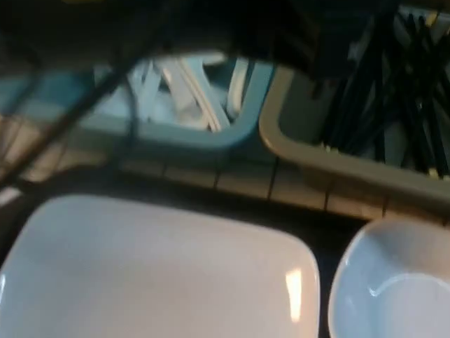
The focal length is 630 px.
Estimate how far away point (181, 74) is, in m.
0.58
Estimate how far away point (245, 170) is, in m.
0.55
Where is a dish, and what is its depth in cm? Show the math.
Pixel: (124, 268)
Edges: (3, 266), (316, 266)
Apparent size = 316 - 3 = 313 px
Actual size ≈ 23.4 cm
Depth = focal length · actual size / apparent size = 630 · 23.4 / 313 = 47.1 cm
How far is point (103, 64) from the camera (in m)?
0.25
